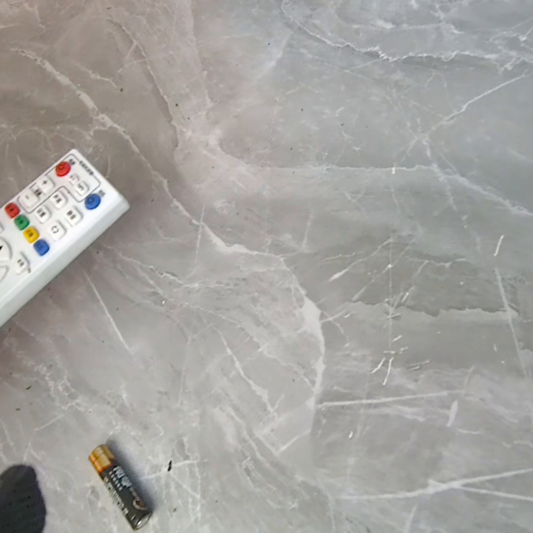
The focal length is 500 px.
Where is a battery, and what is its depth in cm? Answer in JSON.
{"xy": [103, 459], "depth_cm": 25.6}
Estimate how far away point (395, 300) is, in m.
0.26
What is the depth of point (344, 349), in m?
0.26
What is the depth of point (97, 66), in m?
0.39
